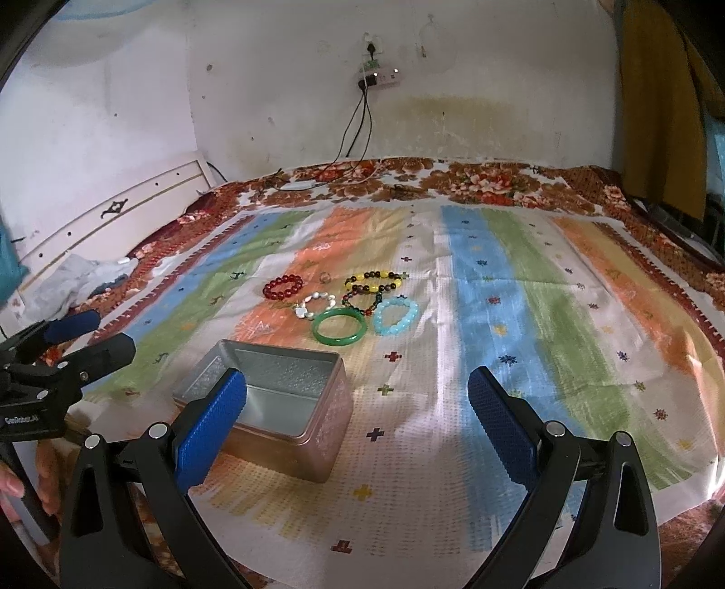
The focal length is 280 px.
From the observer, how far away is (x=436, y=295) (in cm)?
41.1

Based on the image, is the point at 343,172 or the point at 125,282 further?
the point at 343,172

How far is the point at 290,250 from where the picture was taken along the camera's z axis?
23.87 inches

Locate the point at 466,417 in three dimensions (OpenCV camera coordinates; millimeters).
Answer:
(101, 115, 236)

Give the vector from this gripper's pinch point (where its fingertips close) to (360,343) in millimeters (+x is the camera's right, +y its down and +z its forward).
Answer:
(-2, 22, 219)

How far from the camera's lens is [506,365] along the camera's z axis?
0.284 metres

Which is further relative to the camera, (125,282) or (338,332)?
(125,282)

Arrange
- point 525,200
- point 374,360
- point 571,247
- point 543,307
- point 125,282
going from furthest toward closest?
point 525,200 > point 125,282 > point 571,247 > point 543,307 > point 374,360

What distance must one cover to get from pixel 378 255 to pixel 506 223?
371 mm

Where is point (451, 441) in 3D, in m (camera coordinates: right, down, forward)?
(0.078, 0.127, 0.211)

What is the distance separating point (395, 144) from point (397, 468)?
115.1 centimetres

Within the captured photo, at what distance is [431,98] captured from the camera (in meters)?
0.885

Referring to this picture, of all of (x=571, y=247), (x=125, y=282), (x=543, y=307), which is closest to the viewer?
(x=543, y=307)

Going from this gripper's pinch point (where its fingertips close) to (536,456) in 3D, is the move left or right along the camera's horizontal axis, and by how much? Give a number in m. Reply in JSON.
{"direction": "right", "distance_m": 0.048}

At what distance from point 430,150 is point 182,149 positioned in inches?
47.75

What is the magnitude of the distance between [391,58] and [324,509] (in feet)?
4.260

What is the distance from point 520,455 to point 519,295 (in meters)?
0.384

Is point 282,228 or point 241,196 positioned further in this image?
point 241,196

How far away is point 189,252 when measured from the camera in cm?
69.9

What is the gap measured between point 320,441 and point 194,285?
497 millimetres

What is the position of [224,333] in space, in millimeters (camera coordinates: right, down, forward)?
(-204, 54, 379)

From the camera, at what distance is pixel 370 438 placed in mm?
226

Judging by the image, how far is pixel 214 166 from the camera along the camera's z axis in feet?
4.021

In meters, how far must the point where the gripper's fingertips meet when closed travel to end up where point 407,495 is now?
0.126

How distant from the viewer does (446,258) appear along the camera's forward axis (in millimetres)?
489

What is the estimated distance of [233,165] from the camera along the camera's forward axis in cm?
121.3

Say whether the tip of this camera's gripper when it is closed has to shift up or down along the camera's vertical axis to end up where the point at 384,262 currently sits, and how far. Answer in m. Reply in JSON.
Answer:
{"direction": "up", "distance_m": 0.099}
